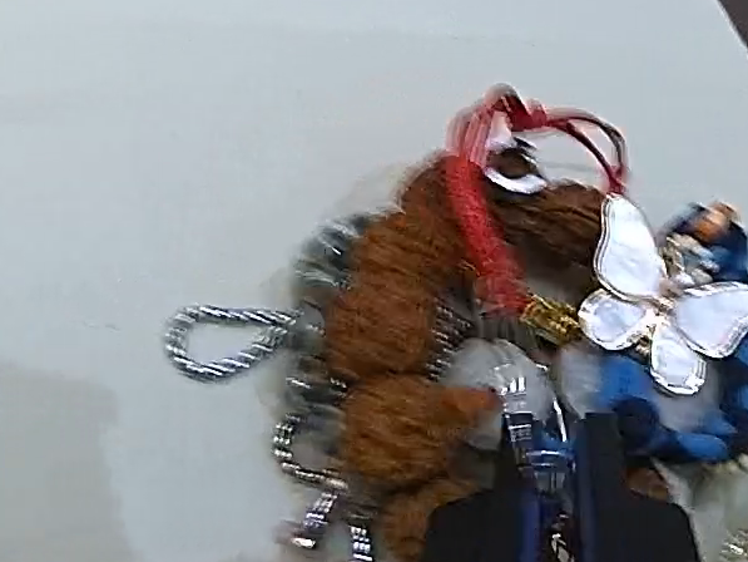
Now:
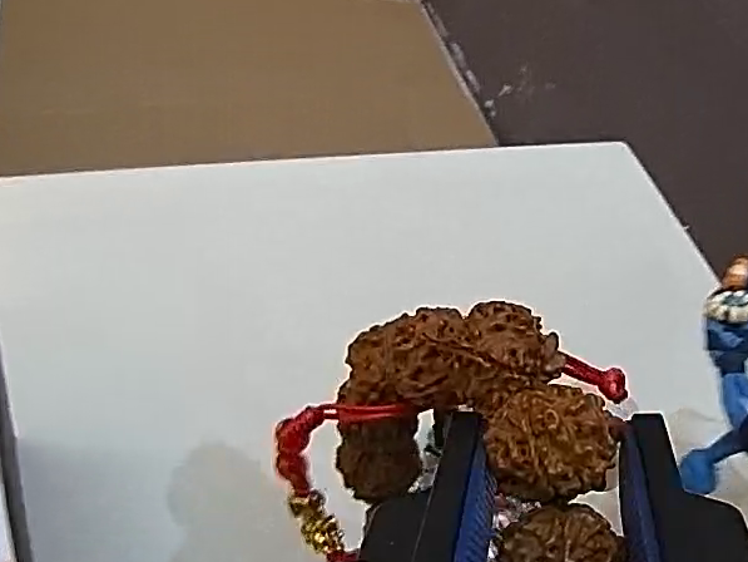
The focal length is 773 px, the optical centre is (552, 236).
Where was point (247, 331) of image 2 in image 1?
[68, 78]
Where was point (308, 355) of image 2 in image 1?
[149, 121]
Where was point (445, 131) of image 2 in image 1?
out of view
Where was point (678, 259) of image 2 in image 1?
[735, 89]
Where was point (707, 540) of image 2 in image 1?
on the gripper
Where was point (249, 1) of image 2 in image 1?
out of view
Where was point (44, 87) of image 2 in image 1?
out of view
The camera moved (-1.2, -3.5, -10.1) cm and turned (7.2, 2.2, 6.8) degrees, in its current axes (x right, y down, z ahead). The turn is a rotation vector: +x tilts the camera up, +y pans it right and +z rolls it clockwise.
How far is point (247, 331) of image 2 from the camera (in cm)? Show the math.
Same point in image 1: (68, 78)
Lens distortion: too large to triangulate
Estimated depth ~ 24.1 cm
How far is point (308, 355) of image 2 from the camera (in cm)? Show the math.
Same point in image 1: (149, 121)
Lens distortion: too large to triangulate
Estimated depth ~ 24.8 cm
